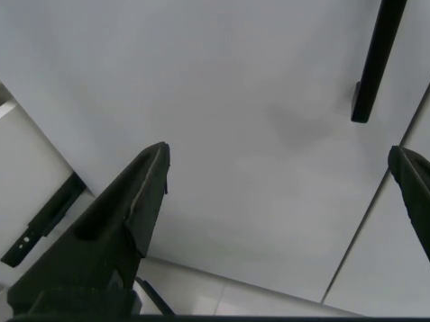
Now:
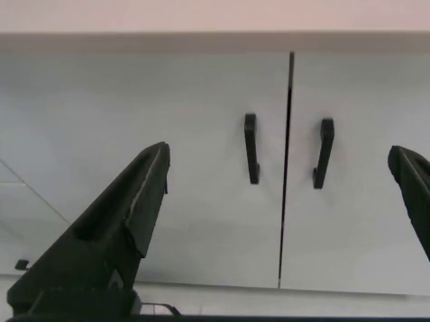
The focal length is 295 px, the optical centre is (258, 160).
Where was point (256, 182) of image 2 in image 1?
[363, 118]
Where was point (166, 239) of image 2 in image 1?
[190, 205]
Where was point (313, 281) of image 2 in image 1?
[372, 303]
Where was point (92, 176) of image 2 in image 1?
[98, 80]
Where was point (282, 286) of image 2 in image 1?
[326, 302]
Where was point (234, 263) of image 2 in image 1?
[274, 256]
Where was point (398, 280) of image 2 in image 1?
out of view
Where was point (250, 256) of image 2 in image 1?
[298, 251]
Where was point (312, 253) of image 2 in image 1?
[392, 264]
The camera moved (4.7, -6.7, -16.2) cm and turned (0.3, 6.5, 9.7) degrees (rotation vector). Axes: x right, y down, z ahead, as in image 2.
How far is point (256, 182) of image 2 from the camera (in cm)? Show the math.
In image 1: (363, 118)
Lens distortion: small
Without the rotation = (363, 118) rotated by (-0.3, -6.5, -9.7) degrees = (319, 107)
Shift in y = 107 − 182 = -75 px
Pixels from centre = 107 − 160 = -53 px
Depth = (focal length × move down − pixels from centre × move ahead) ÷ shift = (295 × (-6.7) − (-53) × (-16.2)) ÷ (-75) = (-1976.5 − 858.6) ÷ (-75) = -2835.1 ÷ (-75) = 37.8 cm
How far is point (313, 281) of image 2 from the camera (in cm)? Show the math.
In image 1: (372, 303)
Lens distortion: small
Without the rotation = (372, 303) rotated by (-0.3, -6.5, -9.7) degrees = (357, 281)
Shift in x = 357 − 313 = 44 px
Pixels from centre = 357 − 258 = 99 px
Depth = (focal length × move right − pixels from centre × move ahead) ÷ shift = (295 × 4.7 − 99 × (-16.2)) ÷ 44 = (1386.5 − (-1603.8)) ÷ 44 = 2990.3 ÷ 44 = 68.0 cm
